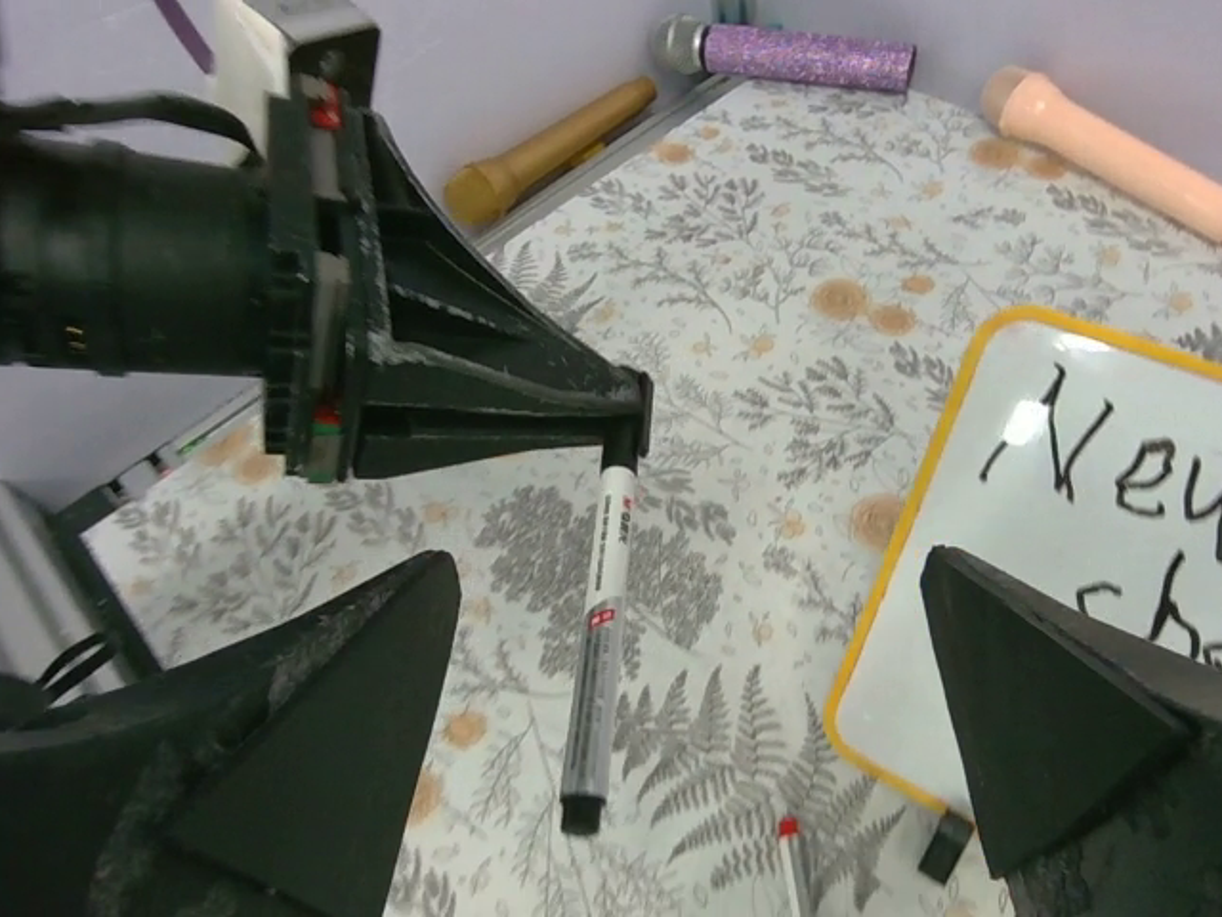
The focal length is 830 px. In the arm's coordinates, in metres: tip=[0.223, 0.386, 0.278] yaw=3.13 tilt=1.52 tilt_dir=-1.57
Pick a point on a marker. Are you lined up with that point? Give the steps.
Marker: at (795, 870)
Going straight down, the gripper lands at: (768, 877)
Offset right in the picture ≈ 0.012 m
Offset up in the picture ≈ 0.001 m
Picture right, in the arm's axes = (cos(yaw), sin(yaw)) = (cos(3.13), sin(3.13)) = (-1.000, 0.012)
Picture up, in the arm's axes = (-sin(yaw), cos(yaw)) = (-0.012, -1.000)
Move = offset right × picture right + offset up × picture up = 0.012 × (-1.000, 0.012) + 0.001 × (-0.012, -1.000) = (-0.012, -0.001) m
New position = tip + move = (0.223, 0.386) + (-0.012, -0.001) = (0.211, 0.385) m
Distance to move = √((-0.012)² + (-0.001)²) = 0.012 m
Lined up (within 0.02 m)? 0.012 < 0.02, so yes
